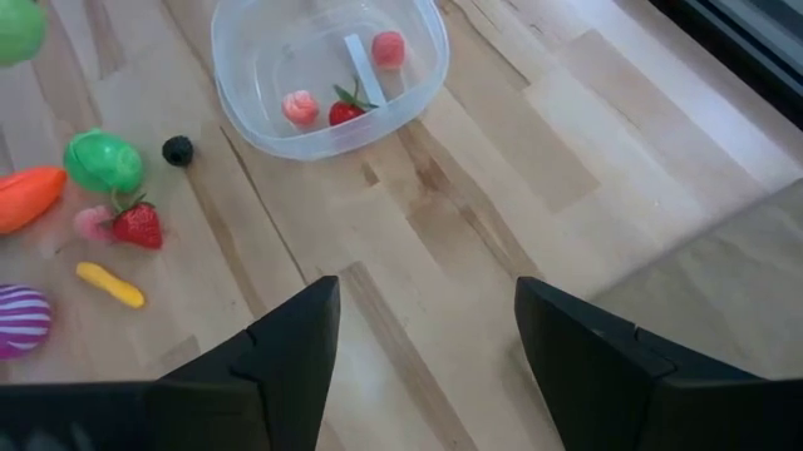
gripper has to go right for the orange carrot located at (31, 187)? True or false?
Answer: False
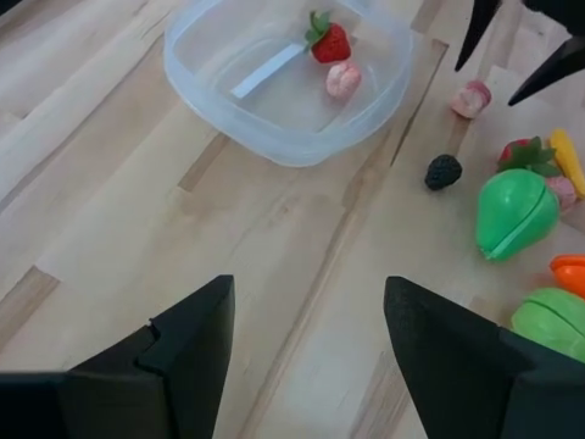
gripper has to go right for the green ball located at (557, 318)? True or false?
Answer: True
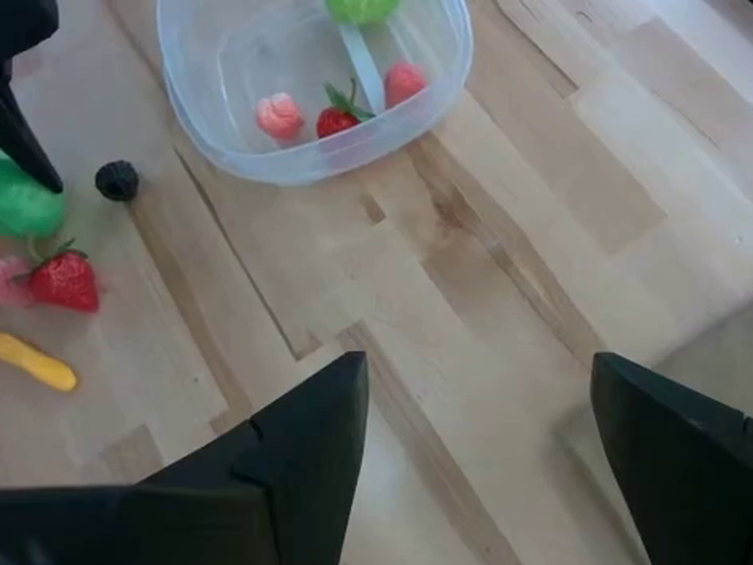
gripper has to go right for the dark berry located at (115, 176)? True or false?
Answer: False
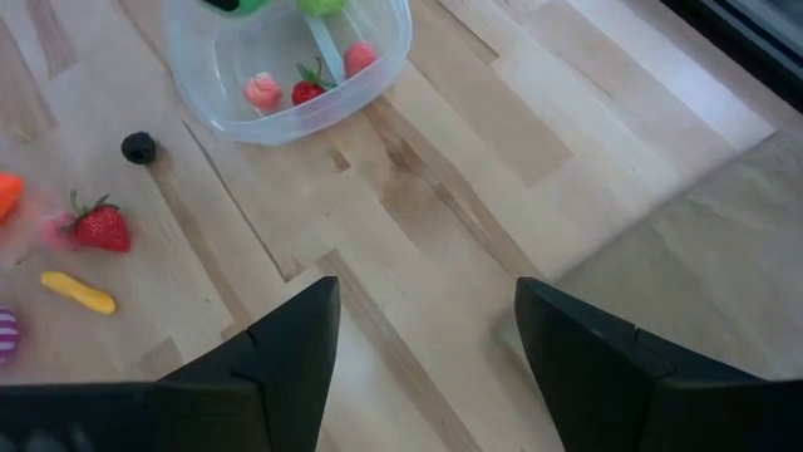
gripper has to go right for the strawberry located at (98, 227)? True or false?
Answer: False
